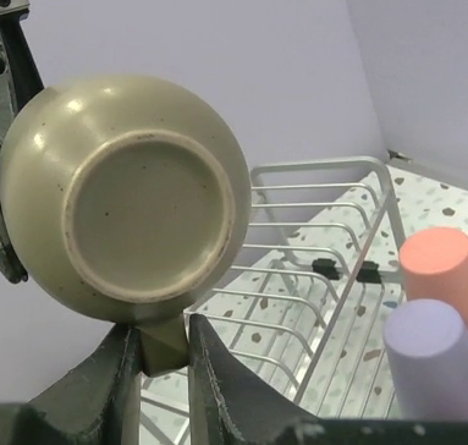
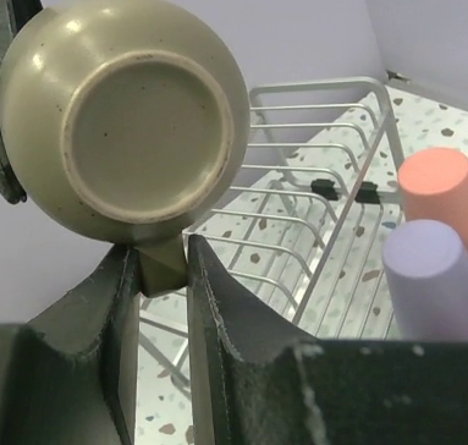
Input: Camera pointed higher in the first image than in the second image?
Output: Yes
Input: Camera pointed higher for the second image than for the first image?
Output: No
